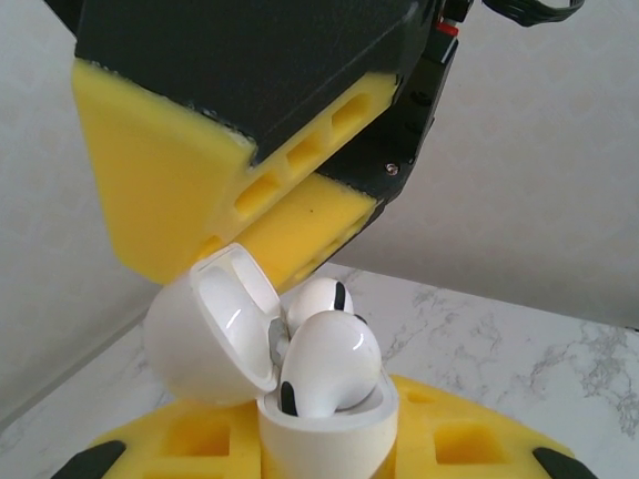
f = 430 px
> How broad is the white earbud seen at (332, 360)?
1.4 cm
